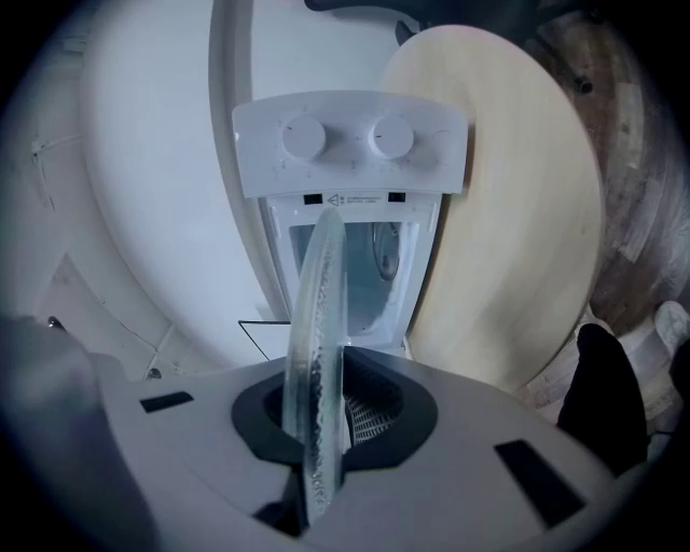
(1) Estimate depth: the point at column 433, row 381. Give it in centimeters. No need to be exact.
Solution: The camera is 6 cm from the point at column 433, row 381.
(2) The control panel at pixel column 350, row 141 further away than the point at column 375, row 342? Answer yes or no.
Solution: No.
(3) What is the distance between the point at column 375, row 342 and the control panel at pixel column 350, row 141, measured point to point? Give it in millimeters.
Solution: About 374 mm.
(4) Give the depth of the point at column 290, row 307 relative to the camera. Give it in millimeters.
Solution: Roughly 268 mm.
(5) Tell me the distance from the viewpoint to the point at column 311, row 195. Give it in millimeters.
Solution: The point at column 311, row 195 sits about 178 mm away.
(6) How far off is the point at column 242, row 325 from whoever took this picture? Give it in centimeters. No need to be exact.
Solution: The point at column 242, row 325 sits about 113 cm away.
